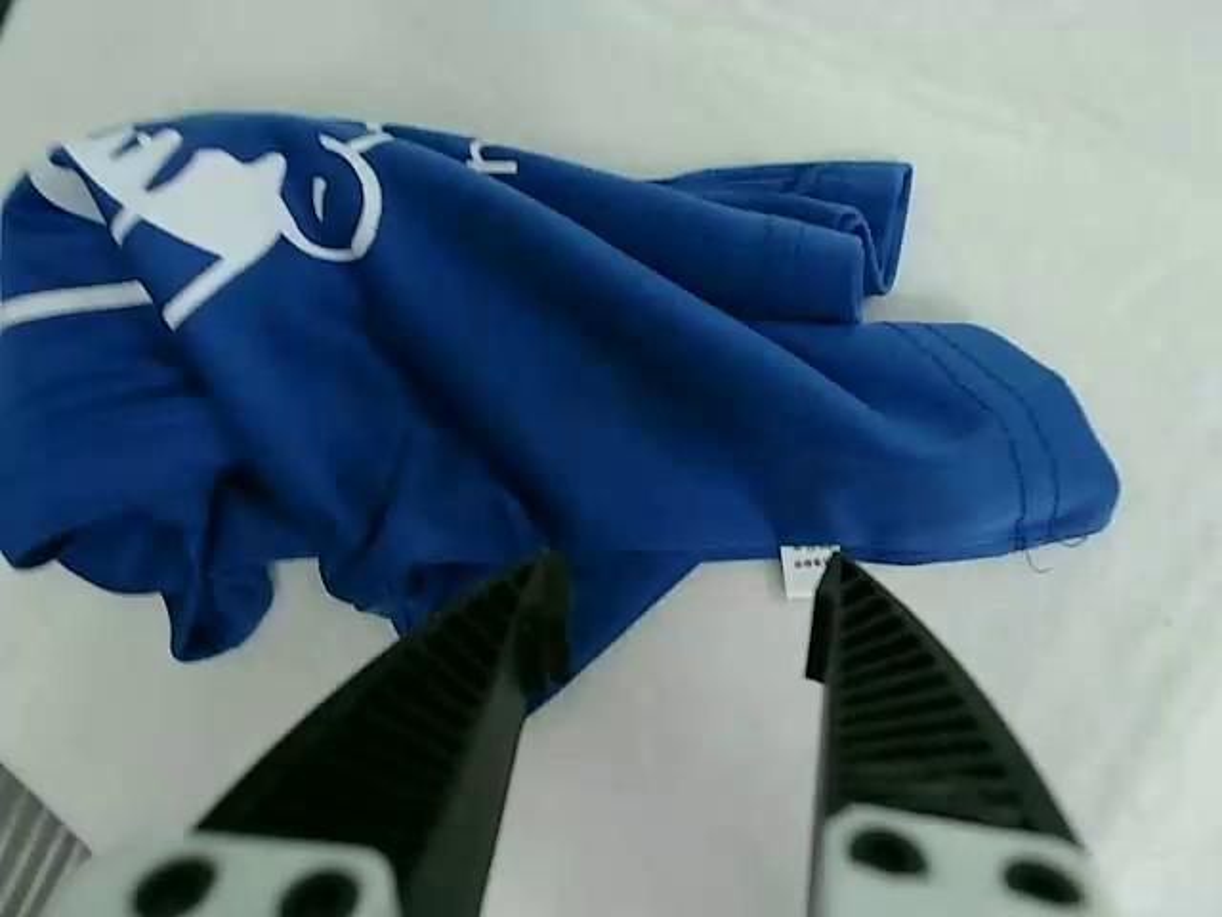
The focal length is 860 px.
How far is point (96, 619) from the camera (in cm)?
26.3
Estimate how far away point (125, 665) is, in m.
0.258
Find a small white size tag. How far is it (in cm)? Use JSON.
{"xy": [804, 562], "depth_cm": 19.5}
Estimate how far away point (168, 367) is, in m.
0.225
